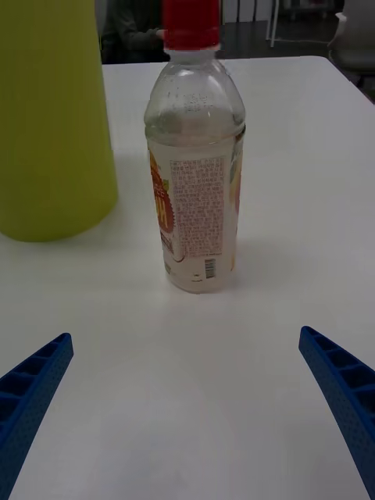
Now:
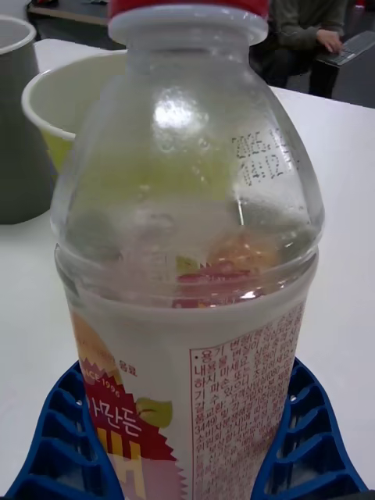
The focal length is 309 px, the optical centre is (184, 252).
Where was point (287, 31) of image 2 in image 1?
[131, 37]
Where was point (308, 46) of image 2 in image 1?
[153, 46]
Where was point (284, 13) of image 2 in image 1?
[123, 22]
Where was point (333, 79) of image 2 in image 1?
hidden
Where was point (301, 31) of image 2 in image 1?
[143, 35]
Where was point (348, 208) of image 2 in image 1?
hidden
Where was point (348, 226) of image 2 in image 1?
hidden
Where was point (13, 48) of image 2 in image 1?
out of view
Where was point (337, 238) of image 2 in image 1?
hidden
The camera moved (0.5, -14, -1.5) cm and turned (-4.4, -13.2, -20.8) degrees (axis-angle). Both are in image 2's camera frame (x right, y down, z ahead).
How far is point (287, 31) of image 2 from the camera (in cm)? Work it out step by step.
Same point in image 1: (131, 37)
Lens distortion: too large to triangulate
Depth by eye ≈ 173.2 cm
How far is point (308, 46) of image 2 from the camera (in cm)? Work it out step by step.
Same point in image 1: (153, 46)
Lens distortion: too large to triangulate
Depth by eye ≈ 172.9 cm
